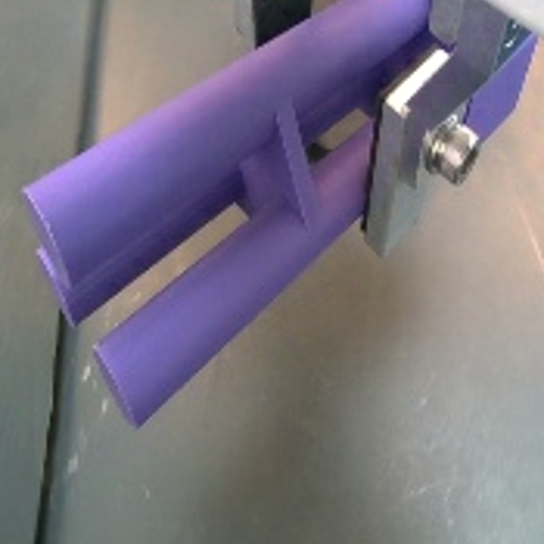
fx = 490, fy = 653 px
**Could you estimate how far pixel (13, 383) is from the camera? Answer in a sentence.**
The camera is 225 mm from pixel (13, 383).

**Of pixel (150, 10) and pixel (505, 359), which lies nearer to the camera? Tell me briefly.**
Looks like pixel (505, 359).

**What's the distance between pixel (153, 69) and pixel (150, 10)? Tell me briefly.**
Around 50 mm, point to point.

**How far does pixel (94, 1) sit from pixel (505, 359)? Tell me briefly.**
Estimated: 332 mm.

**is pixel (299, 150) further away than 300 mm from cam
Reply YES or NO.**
NO

